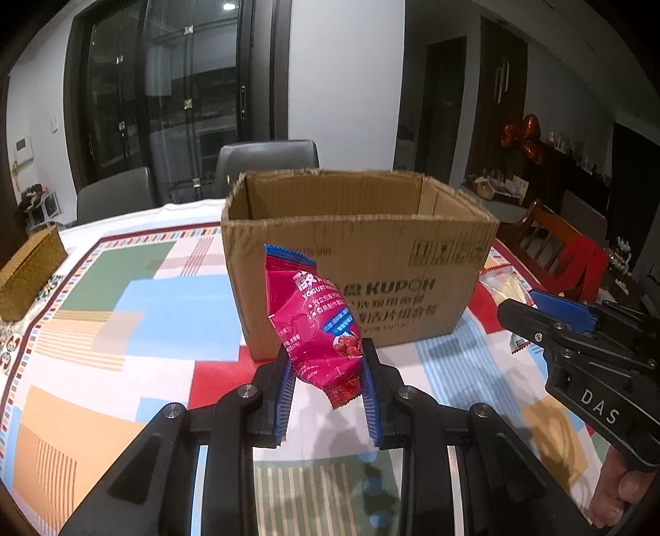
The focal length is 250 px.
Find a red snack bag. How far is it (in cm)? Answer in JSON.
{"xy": [312, 320], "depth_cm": 9.6}
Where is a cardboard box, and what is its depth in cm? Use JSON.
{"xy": [402, 243], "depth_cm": 18.0}
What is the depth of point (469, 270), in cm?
21.1
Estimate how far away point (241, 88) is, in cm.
102.4
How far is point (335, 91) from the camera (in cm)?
103.4
